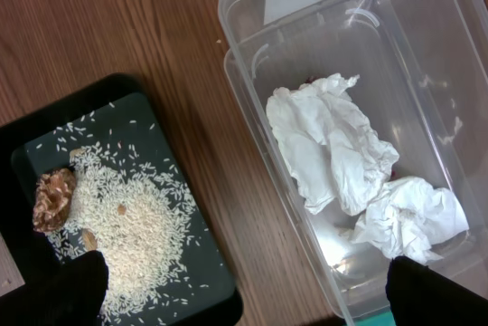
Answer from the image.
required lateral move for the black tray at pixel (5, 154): left
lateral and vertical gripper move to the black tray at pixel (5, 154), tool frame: left 0.260 metres and down 0.055 metres
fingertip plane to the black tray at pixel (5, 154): 0.211 metres
